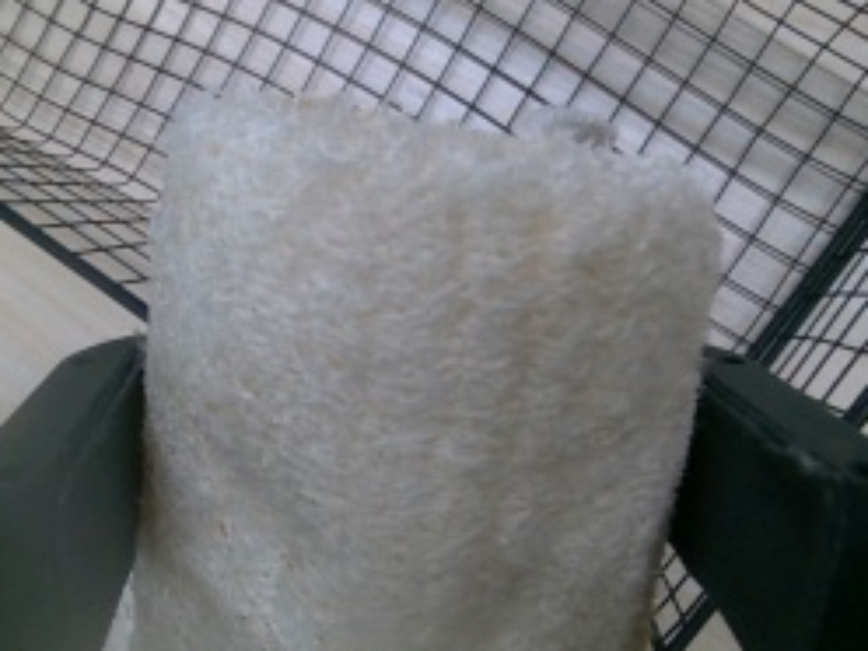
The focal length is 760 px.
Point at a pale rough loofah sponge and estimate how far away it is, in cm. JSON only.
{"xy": [435, 292], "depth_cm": 6.3}
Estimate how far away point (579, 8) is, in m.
0.223
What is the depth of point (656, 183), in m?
0.065
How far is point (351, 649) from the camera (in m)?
0.073
